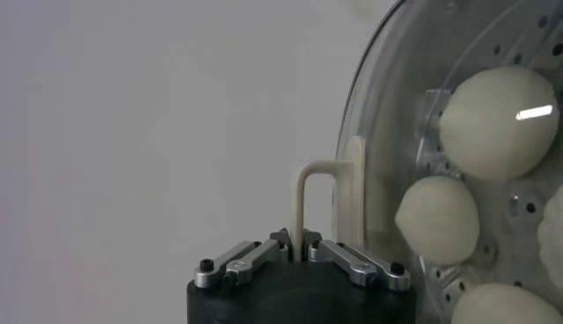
(1) Check whether the distance from the camera to the point at <504, 105> is below 30 cm. Yes or no?
Solution: Yes.
(2) If you measured straight from the point at <504, 105> to the point at <460, 255> with a ruler, what would you get?
Solution: Close to 12.0 cm.
(3) What depth does the camera see the point at <108, 107> at?
Solution: It's 48.1 cm away.
(4) How far is the point at <522, 213> to the point at <108, 107>?
Solution: Just about 55.3 cm.
